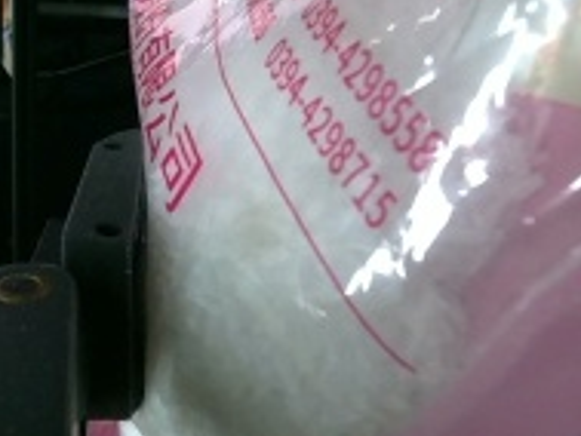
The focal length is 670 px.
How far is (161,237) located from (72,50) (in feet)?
5.869

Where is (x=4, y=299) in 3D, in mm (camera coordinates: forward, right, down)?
(74, -33, 9)

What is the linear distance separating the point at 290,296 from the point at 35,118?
4.141ft

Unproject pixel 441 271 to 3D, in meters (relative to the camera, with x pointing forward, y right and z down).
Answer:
(0.065, 0.014, 0.005)

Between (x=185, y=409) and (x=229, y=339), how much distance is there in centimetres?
1.4

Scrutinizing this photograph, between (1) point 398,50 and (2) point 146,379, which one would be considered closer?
(1) point 398,50

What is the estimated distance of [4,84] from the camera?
1.727 meters

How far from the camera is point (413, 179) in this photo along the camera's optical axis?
6.6 cm

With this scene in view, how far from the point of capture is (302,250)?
0.241 feet

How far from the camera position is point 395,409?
0.226 ft

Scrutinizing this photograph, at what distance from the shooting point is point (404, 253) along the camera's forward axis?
0.219 feet

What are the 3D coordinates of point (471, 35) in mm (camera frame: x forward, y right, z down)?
(65, 17, -17)

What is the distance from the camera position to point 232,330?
7.9 cm

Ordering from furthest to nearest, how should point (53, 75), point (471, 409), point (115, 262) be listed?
1. point (53, 75)
2. point (115, 262)
3. point (471, 409)

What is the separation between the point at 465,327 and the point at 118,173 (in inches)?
2.56

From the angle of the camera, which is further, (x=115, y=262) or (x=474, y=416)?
(x=115, y=262)

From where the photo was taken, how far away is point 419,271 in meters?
0.066

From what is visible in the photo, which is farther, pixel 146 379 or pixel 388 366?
pixel 146 379

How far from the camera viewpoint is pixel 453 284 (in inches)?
2.54

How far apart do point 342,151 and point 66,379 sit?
0.119ft

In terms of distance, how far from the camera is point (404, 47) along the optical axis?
2.76 inches

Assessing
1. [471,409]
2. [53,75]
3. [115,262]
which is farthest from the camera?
[53,75]
